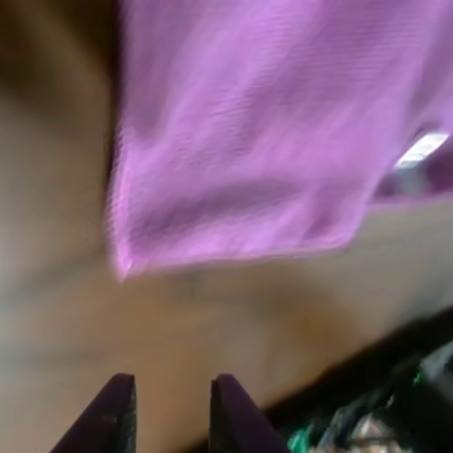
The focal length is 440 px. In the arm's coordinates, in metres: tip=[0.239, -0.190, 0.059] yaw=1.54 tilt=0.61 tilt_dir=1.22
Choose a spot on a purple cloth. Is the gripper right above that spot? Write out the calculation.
Purple cloth: pixel (286, 92)
Where the gripper would land: (44, 231)
Gap right in the image ≈ 0.094 m
Gap up in the image ≈ 0.033 m
Image right, in the arm's axes = (cos(yaw), sin(yaw)) = (cos(1.54), sin(1.54)) = (0.031, 1.000)
Image up, in the arm's axes = (-sin(yaw), cos(yaw)) = (-1.000, 0.031)
Move = gap right × image right + gap up × image up = 0.094 × (0.031, 1.000) + 0.033 × (-1.000, 0.031) = (-0.030, 0.095) m
Target = tip + move = (0.239, -0.190) + (-0.030, 0.095) = (0.209, -0.095) m
Distance to move = √((-0.030)² + 0.095²) = 0.100 m
Lined up (within 0.02 m)? 0.100 ≥ 0.02, so no
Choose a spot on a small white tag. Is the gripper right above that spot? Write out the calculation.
Small white tag: pixel (434, 139)
Where the gripper would land: (44, 231)
Gap right in the image ≈ 0.214 m
Gap up in the image ≈ -0.010 m, ignoring height (the point only appears above the landing spot because of the viewpoint)
Image right, in the arm's axes = (cos(yaw), sin(yaw)) = (cos(1.54), sin(1.54)) = (0.031, 1.000)
Image up, in the arm's axes = (-sin(yaw), cos(yaw)) = (-1.000, 0.031)
Move = gap right × image right + gap up × image up = 0.214 × (0.031, 1.000) + (-0.010) × (-1.000, 0.031) = (0.017, 0.214) m
Target = tip + move = (0.239, -0.190) + (0.017, 0.214) = (0.256, 0.024) m
Distance to move = √(0.017² + 0.214²) = 0.215 m
Lined up (within 0.02 m)? 0.215 ≥ 0.02, so no
